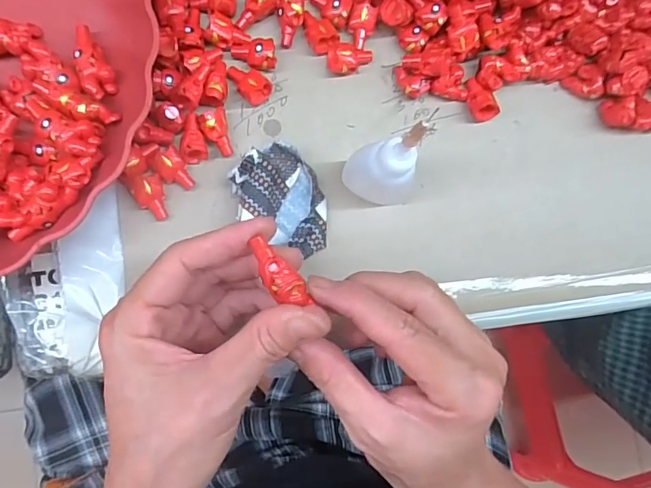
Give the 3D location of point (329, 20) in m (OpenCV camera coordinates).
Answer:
(0.002, -0.130, 0.288)

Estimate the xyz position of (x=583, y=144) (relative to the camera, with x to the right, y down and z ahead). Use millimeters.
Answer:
(160, -62, 317)

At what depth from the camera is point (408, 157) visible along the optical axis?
230 millimetres

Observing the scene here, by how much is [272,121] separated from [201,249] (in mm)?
113

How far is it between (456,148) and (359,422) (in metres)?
0.174

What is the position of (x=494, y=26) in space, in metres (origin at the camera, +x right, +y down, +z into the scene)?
(0.094, -0.122, 0.284)

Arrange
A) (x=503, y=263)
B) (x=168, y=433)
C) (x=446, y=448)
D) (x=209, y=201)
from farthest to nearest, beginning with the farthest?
(x=503, y=263) → (x=209, y=201) → (x=446, y=448) → (x=168, y=433)

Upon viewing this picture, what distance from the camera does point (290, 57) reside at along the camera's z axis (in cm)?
29.2

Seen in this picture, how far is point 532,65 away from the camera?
0.987 feet

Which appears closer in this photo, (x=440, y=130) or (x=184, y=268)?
(x=184, y=268)

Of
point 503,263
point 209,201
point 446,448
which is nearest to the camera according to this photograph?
point 446,448

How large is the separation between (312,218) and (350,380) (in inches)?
3.78

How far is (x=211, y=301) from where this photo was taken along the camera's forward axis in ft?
0.780

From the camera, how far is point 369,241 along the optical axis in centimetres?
28.7

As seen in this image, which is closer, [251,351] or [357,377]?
[251,351]

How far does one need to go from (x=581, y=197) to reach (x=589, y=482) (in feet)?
2.387

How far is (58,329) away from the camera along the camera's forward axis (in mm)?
256

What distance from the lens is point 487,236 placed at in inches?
11.85

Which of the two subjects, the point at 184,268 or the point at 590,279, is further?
the point at 590,279

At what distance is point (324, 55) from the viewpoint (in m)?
0.294

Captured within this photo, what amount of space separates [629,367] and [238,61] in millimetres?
622

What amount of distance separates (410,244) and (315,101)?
10.0 cm

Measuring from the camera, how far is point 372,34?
29.9 centimetres
